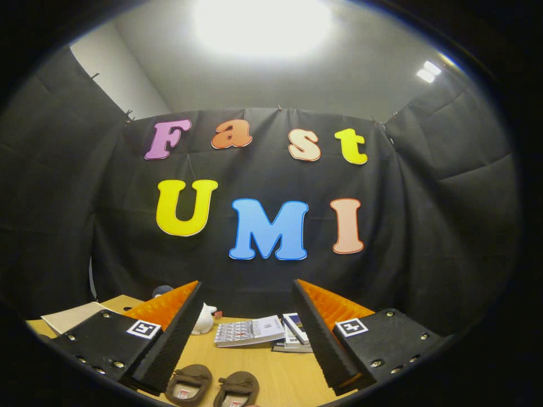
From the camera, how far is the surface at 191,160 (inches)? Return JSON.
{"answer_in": 37.2}
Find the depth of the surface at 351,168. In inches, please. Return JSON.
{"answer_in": 36.9}
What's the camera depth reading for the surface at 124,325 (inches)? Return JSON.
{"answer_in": 1.9}
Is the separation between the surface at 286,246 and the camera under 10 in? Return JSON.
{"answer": false}
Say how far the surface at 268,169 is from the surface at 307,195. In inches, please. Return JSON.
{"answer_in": 9.5}
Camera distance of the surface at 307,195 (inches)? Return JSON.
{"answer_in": 35.0}
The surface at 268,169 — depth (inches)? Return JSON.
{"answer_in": 36.4}
